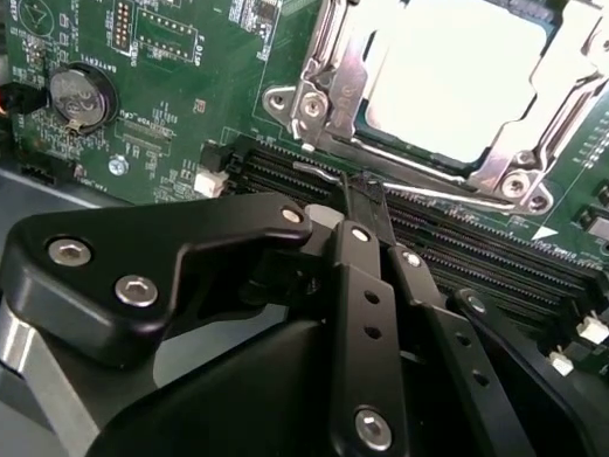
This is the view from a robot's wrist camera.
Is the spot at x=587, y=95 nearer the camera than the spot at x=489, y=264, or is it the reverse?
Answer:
The spot at x=587, y=95 is in front.
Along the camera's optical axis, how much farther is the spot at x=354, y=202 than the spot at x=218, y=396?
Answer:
Close to 0.071m.
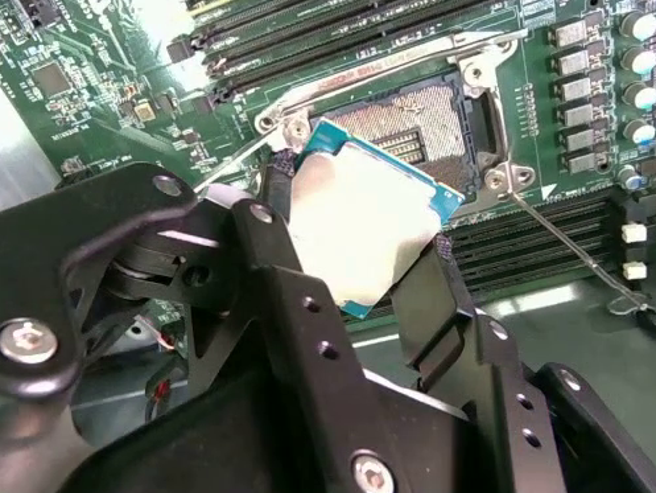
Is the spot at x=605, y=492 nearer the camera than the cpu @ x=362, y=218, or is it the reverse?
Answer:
The spot at x=605, y=492 is in front.
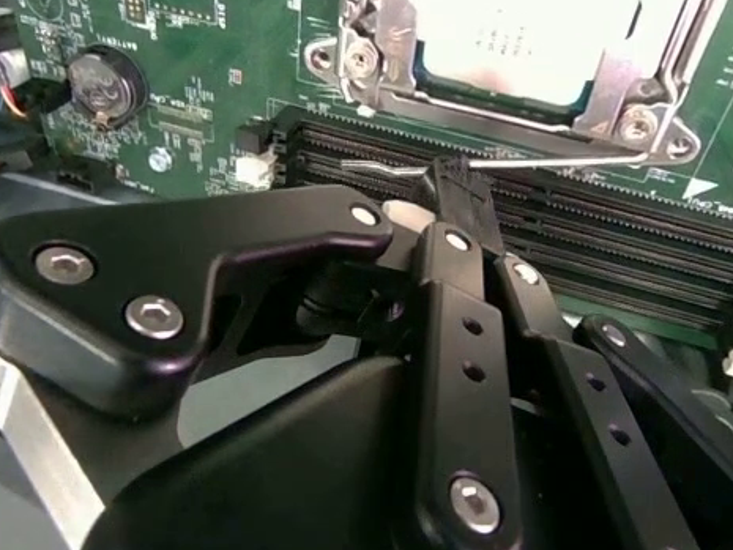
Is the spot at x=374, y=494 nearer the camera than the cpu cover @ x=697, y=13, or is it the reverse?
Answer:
The spot at x=374, y=494 is in front.
